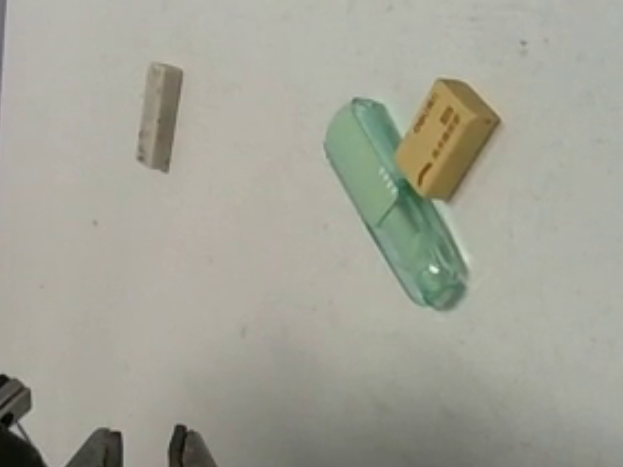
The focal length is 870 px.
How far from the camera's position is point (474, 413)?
0.29 meters

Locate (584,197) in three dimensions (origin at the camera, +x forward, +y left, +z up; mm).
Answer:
(260, -76, 9)

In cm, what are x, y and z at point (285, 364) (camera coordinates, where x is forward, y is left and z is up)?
(37.9, 1.2, -5.8)

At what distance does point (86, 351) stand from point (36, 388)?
0.402ft

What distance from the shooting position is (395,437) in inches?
12.52

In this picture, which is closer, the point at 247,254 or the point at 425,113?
the point at 425,113

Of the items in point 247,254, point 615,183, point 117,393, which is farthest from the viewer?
point 117,393

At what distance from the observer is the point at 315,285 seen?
362 mm

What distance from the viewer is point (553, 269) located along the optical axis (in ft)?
0.88

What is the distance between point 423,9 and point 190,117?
6.85 inches

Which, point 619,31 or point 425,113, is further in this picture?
point 425,113

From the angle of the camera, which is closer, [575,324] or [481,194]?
[575,324]

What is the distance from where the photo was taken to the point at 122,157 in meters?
0.53

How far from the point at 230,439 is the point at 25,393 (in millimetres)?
210

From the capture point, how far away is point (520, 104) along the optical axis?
0.28 metres

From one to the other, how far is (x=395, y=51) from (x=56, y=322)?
0.39 metres

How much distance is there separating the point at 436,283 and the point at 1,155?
1.842 feet

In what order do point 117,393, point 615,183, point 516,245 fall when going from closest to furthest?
1. point 615,183
2. point 516,245
3. point 117,393

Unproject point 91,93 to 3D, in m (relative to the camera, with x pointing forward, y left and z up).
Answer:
(0.575, 0.147, 0.092)

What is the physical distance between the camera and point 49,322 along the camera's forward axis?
64.1 cm

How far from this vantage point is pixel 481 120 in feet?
0.93

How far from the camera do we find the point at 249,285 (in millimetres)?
404

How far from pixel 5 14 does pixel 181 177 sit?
41.1 centimetres
